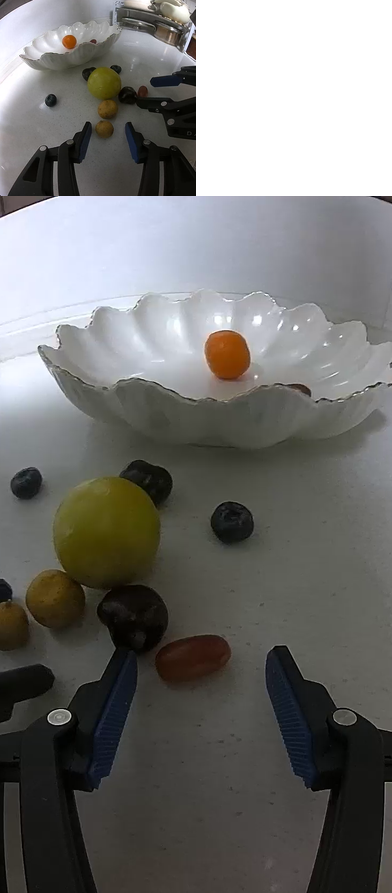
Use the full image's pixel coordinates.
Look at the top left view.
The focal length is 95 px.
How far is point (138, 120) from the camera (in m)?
0.132
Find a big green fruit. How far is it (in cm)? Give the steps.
Location: (104, 83)
Opposite edges: (89, 75), (120, 91)
Size in the image = √((120 - 89)² + (91 - 75)²) = 35 px
True size ≈ 4.7 cm
Distance from the camera = focal length · true size / size in the image = 95 · 4.7 / 35 = 12.8 cm
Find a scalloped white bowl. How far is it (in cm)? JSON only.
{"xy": [72, 57], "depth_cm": 14.0}
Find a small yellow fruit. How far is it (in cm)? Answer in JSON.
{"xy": [104, 129], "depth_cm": 10.8}
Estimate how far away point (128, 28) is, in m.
0.422
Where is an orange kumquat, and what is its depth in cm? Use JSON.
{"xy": [69, 41], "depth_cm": 21.8}
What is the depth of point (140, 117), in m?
0.136
